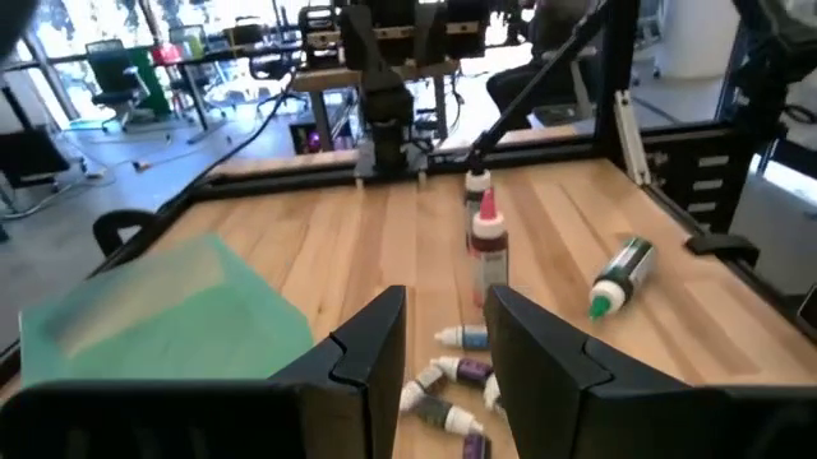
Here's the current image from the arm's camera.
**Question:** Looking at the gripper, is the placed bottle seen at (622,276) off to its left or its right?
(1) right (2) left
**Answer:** (1)

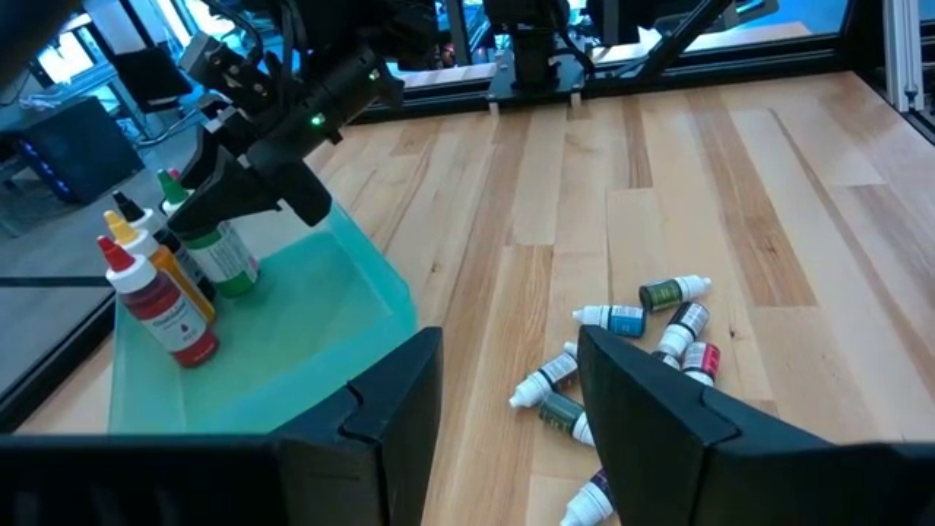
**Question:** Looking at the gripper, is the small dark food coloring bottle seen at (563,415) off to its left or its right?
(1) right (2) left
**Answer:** (1)

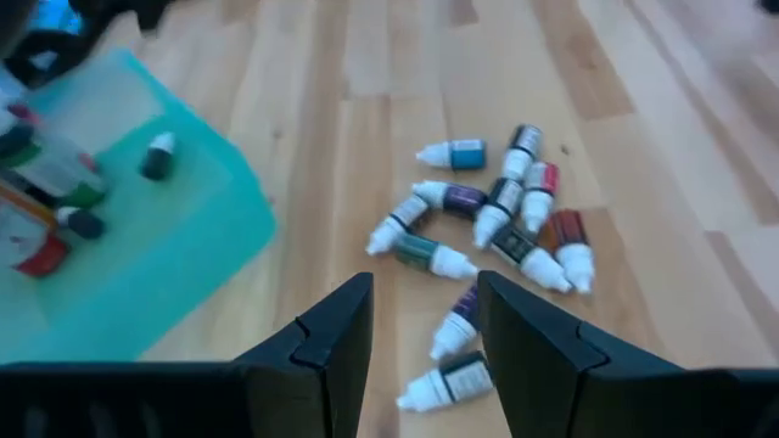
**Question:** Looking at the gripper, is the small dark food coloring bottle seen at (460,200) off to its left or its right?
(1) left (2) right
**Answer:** (2)

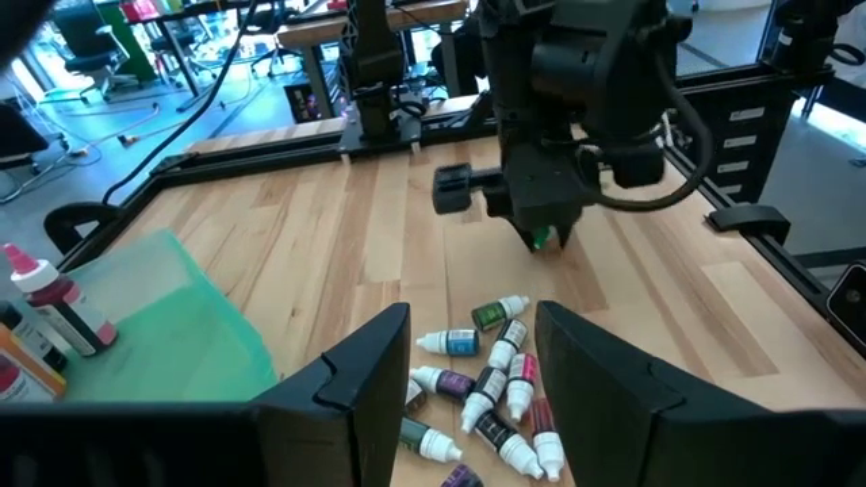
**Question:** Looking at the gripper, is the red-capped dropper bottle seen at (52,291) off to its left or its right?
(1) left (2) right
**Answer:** (1)

